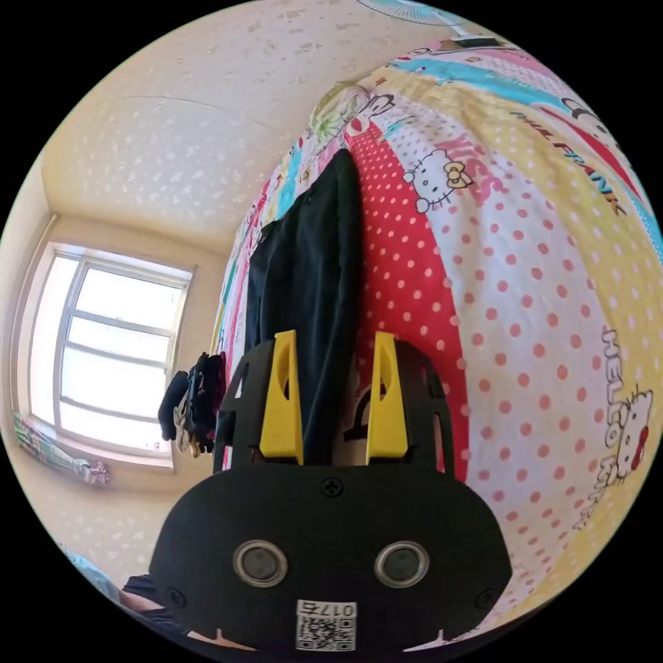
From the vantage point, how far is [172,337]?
136.7cm

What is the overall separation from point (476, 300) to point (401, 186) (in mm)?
159

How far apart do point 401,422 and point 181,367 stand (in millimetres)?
1742

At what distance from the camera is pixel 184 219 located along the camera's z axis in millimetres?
1111

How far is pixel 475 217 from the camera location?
11.1cm

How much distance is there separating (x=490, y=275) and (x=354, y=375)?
0.142 metres

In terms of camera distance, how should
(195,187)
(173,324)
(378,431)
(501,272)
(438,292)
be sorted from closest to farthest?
(378,431), (501,272), (438,292), (195,187), (173,324)

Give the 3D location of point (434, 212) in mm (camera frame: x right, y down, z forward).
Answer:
(91, -115, 140)

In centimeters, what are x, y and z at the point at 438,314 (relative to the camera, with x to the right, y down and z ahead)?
(7.9, -1.9, 13.2)

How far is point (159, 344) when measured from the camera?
1308 mm

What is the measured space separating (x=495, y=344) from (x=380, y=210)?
18.4cm

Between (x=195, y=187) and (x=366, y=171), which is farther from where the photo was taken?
(x=195, y=187)

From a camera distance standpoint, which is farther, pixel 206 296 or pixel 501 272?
pixel 206 296

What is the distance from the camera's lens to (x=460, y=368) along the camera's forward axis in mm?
114

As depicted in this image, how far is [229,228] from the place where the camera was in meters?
1.292

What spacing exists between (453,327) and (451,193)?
0.124m

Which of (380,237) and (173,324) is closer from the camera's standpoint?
(380,237)

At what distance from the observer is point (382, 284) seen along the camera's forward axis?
17.6cm

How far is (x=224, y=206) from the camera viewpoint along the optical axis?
1065 millimetres

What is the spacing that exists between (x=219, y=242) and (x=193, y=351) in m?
0.971

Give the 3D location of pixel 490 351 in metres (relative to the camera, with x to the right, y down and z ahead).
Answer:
(0.100, 0.008, 0.100)

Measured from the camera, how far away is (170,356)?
1340 millimetres

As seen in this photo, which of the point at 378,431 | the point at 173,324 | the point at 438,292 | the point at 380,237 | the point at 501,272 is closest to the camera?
the point at 378,431
